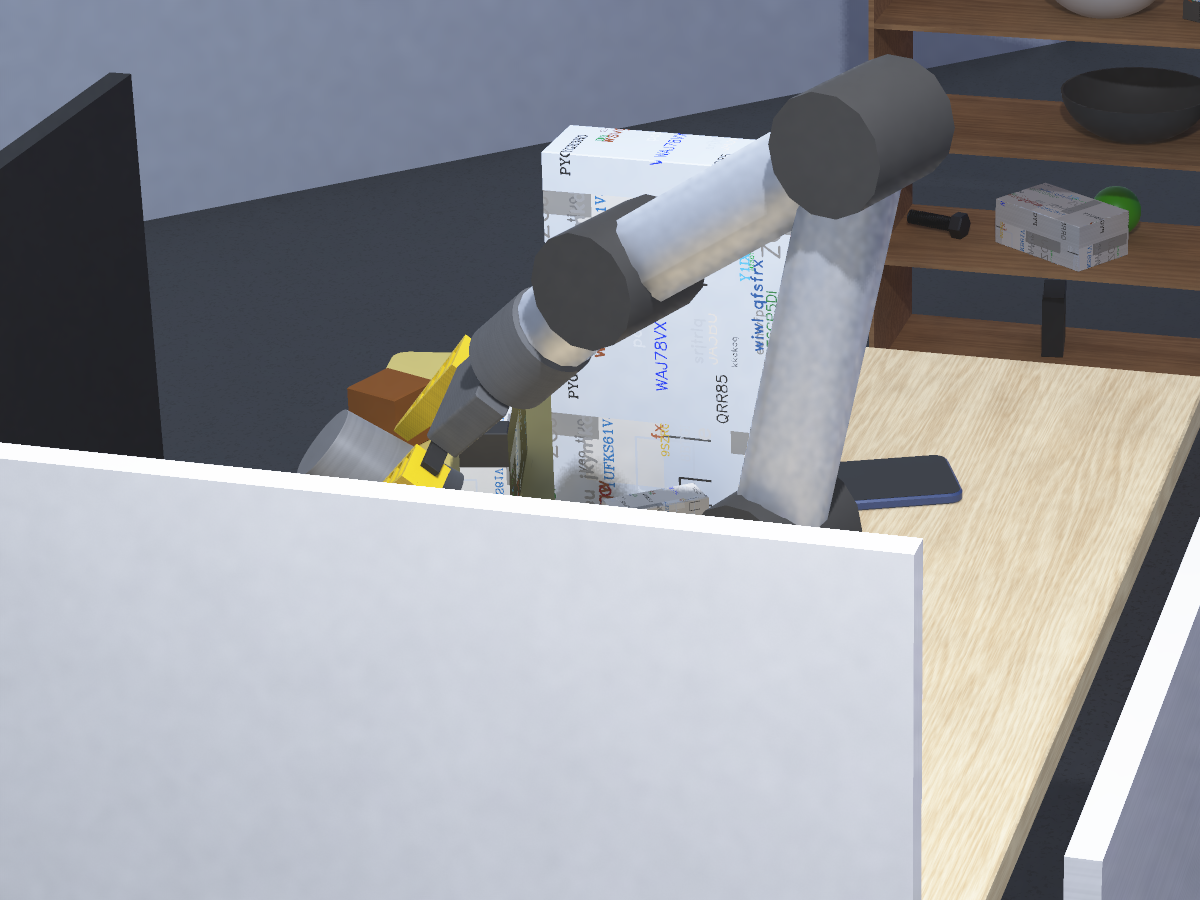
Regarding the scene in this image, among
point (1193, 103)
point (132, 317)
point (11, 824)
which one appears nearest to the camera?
point (11, 824)

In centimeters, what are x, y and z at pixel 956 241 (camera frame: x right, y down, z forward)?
(47.3, -27.6, 488.0)

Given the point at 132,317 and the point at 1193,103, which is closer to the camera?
the point at 132,317

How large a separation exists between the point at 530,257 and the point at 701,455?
2.79 m

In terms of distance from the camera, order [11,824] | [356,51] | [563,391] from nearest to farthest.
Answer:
[11,824]
[563,391]
[356,51]

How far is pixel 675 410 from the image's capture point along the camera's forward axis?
2.58 m

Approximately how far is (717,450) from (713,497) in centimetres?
3.7

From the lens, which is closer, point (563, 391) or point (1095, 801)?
point (1095, 801)

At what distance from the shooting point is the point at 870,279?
218.9 centimetres

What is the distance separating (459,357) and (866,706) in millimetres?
636

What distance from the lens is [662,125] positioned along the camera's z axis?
588.3cm

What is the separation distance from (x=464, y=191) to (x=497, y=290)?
1.408ft

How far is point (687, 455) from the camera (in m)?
2.59

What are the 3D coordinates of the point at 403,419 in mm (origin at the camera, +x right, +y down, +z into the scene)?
(-134, -21, 2514)

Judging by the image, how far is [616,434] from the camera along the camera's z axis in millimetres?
2600

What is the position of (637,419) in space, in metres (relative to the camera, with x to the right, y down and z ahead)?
(0.026, -0.021, 2.590)

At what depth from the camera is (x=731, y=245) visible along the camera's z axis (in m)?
2.23

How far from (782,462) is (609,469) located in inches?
14.93

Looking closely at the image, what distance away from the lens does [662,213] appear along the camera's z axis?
2.25 metres

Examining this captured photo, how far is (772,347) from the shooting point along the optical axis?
222.8 cm

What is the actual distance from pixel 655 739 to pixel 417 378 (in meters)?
0.94

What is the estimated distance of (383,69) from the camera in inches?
222.22

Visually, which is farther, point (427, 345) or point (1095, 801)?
point (427, 345)
